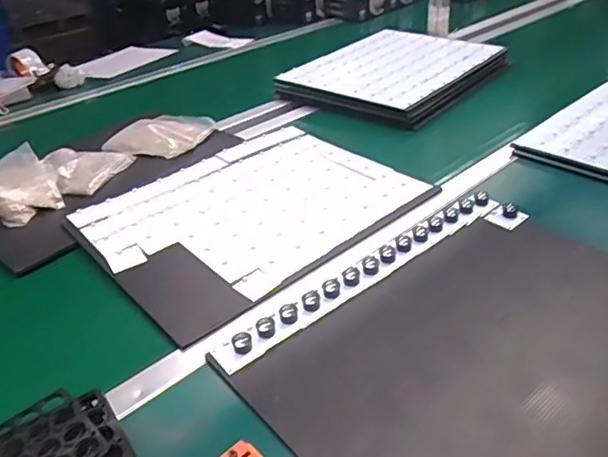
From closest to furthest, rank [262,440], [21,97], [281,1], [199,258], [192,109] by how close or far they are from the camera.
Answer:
[262,440] → [199,258] → [21,97] → [192,109] → [281,1]

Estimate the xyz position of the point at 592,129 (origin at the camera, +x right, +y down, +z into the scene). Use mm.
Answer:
(530, -181, 997)

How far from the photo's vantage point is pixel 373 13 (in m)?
1.81

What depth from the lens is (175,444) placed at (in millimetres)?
523

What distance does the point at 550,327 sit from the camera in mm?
591

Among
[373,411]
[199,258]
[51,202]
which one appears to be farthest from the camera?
[51,202]

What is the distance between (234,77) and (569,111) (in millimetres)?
964

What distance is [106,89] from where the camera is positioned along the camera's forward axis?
1.48 metres

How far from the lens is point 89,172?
0.95 m

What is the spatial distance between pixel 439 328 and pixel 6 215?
67.6 centimetres

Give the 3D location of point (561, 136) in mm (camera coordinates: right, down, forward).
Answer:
(453, -162, 956)

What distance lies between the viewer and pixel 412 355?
630mm

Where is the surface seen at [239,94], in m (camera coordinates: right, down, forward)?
(-0.195, -0.406, 1.649)

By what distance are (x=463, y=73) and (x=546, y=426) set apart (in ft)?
2.93

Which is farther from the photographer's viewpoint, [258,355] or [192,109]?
[192,109]

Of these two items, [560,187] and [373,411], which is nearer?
[373,411]

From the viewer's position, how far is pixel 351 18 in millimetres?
1826

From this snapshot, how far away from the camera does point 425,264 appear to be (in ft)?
2.33

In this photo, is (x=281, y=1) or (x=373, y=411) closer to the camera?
(x=373, y=411)

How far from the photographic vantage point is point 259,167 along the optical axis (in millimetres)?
951

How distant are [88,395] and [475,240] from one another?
0.51 m

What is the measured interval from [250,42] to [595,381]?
1.39 meters

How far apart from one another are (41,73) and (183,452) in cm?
123.0
